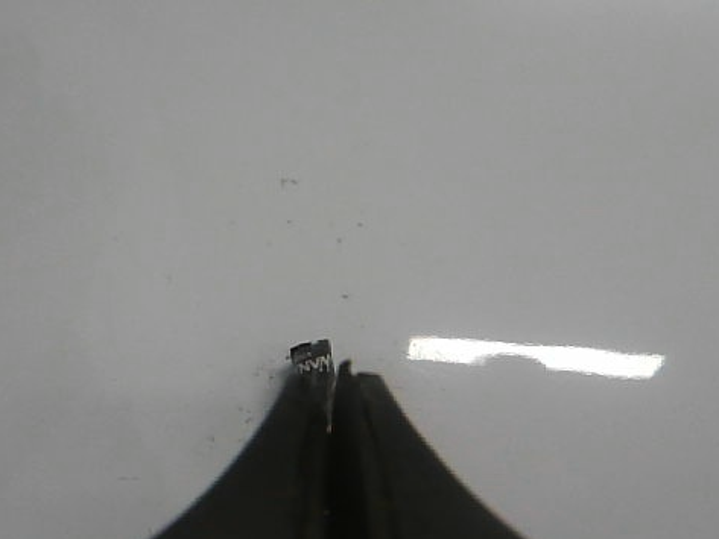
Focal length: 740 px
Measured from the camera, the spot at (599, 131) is 0.404 m away.
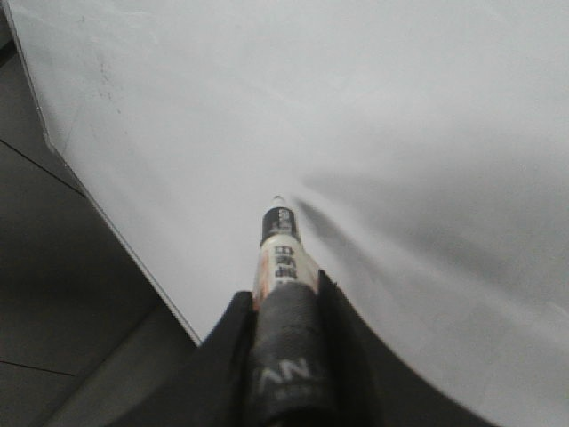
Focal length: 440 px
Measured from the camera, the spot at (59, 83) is 0.510 m away.
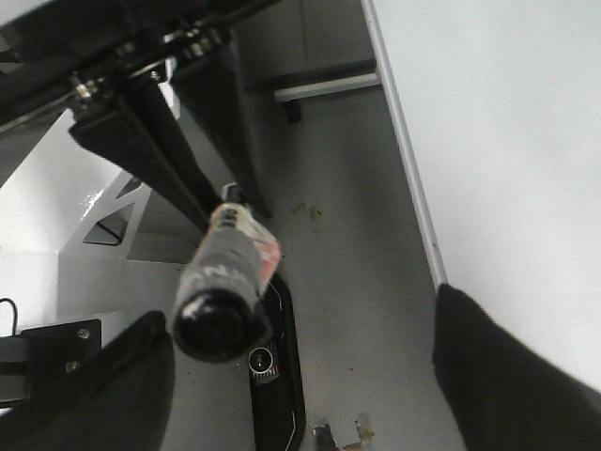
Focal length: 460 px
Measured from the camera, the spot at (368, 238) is 1.192 m away.
